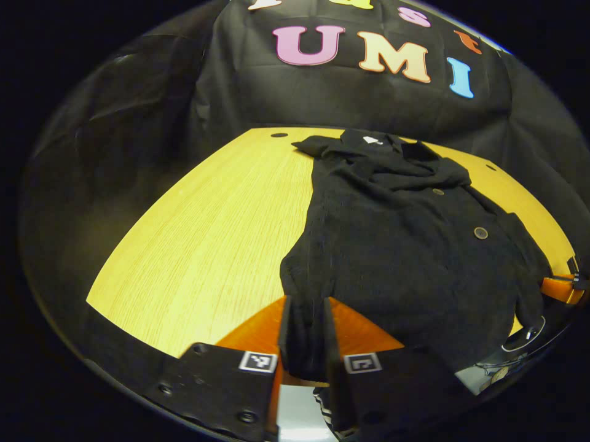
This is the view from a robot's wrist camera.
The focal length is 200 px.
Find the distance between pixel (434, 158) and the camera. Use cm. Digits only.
29.9

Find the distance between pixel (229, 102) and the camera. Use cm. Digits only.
72.0

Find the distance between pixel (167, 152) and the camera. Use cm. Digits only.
51.1

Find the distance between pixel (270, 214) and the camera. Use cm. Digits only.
22.8

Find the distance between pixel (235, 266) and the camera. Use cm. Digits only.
16.9

